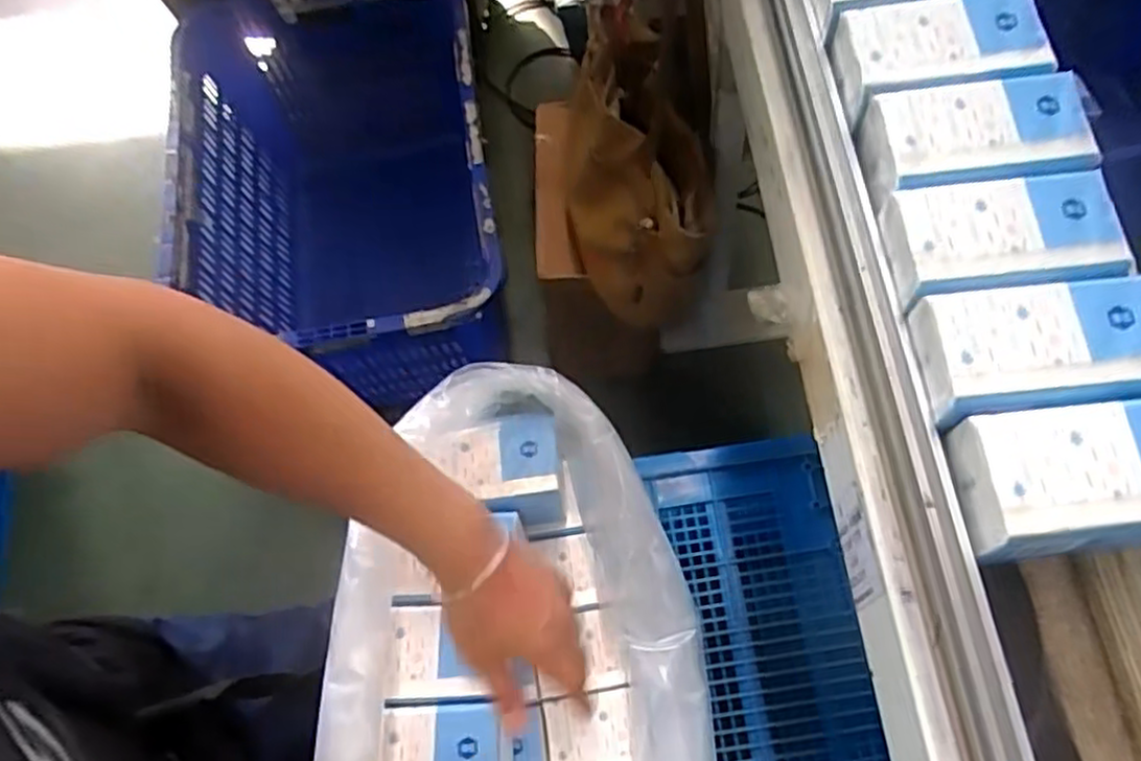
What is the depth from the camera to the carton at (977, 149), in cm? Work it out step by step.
Opposite edges: (858, 157), (1085, 110)
Physical size across the view ≈ 14.0 cm
Apparent size = √((1085 − 858)² + (157 − 110)²) = 232 px
Focal length ≈ 750 px
Depth = focal length × physical size / apparent size = 750 × 14.0 / 232 = 45.3 cm
